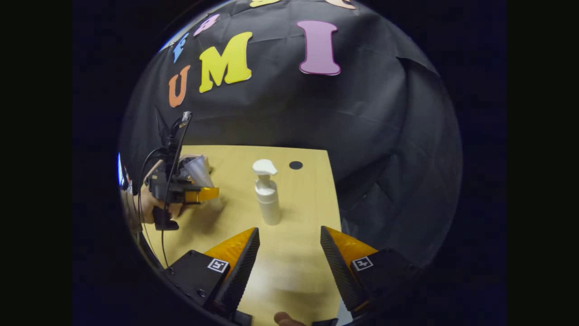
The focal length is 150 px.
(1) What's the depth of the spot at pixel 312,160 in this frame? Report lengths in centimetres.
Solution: 62.8
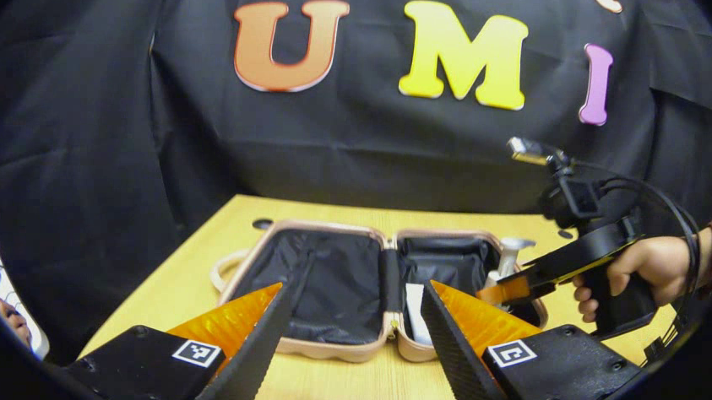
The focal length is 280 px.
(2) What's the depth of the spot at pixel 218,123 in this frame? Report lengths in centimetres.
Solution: 62.3
